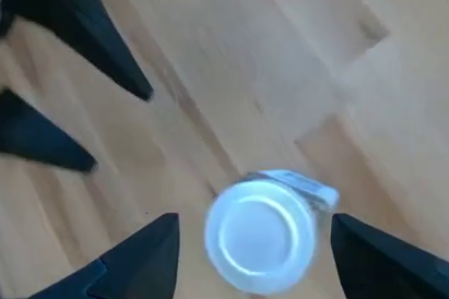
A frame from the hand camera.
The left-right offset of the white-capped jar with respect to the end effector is 0.3 inches to the right.
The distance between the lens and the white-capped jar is 5.4 inches.
